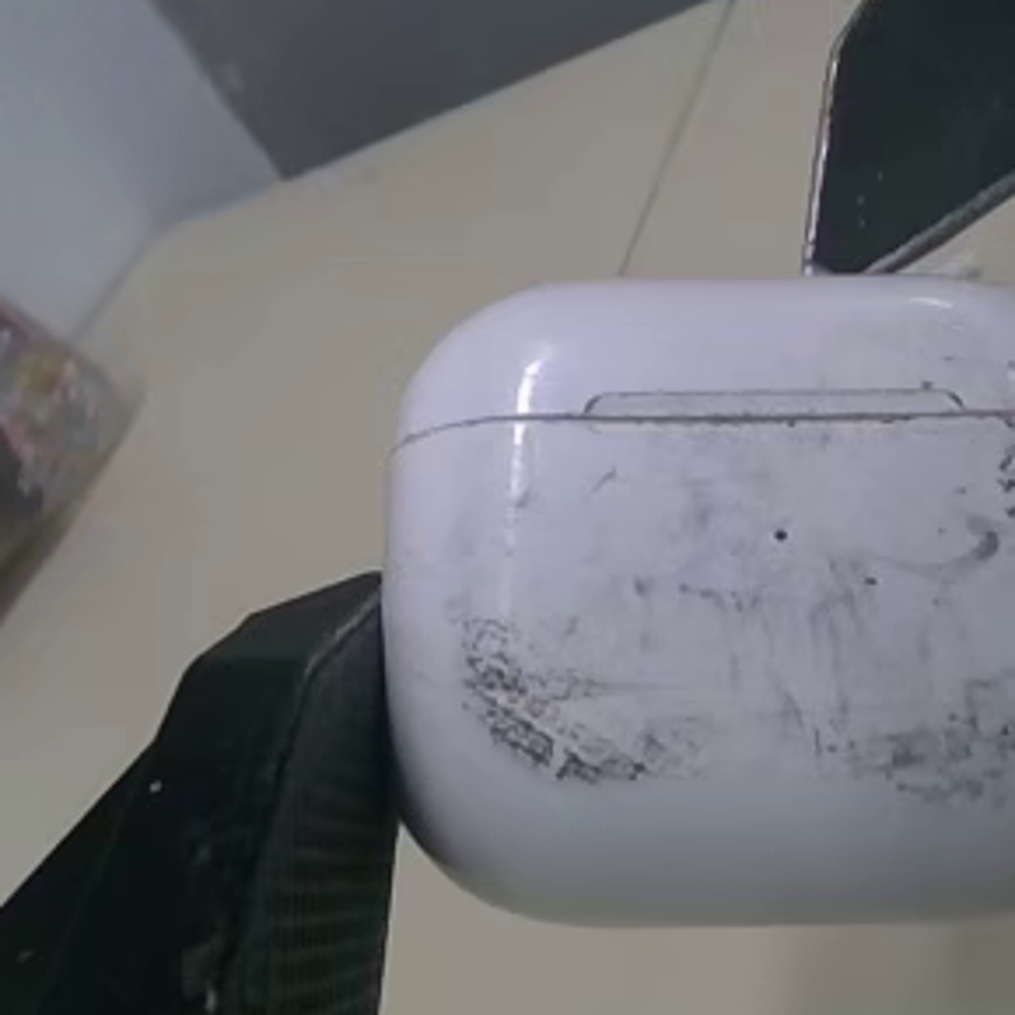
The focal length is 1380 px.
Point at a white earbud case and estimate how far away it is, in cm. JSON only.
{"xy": [771, 589], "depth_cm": 8.5}
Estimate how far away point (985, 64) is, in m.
0.152
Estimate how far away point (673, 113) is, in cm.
58.5
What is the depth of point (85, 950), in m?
0.061
